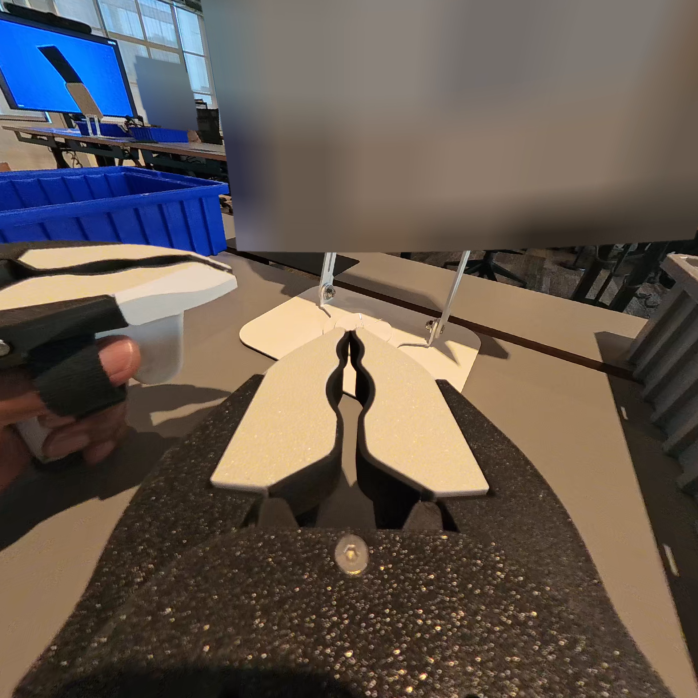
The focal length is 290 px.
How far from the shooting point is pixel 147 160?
240.8 centimetres

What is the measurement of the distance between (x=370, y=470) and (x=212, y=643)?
4.0cm

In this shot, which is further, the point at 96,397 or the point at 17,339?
the point at 96,397

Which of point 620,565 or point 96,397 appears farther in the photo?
point 620,565

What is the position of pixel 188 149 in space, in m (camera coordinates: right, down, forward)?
(-1.148, -1.423, 2.089)

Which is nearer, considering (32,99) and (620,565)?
(620,565)

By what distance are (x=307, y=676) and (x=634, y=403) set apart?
0.341 m

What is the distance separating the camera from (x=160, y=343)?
0.146 meters

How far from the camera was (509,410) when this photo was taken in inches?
9.63

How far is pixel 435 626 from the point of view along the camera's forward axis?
43 mm

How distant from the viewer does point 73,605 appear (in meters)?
0.132

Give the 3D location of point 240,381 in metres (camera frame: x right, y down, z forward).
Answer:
(-0.094, 0.028, 0.254)

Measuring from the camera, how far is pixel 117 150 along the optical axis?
100.86 inches

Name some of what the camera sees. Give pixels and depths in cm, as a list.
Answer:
- plain grey counter (528, 434): 22.6 cm
- blue monitor (35, 74): 376.7 cm
- blue bin (113, 211): 34.1 cm

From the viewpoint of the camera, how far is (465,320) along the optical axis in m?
0.364

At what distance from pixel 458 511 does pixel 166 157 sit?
3153 millimetres

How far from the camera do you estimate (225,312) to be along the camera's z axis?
34.4 cm

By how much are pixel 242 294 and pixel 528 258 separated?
11.110ft
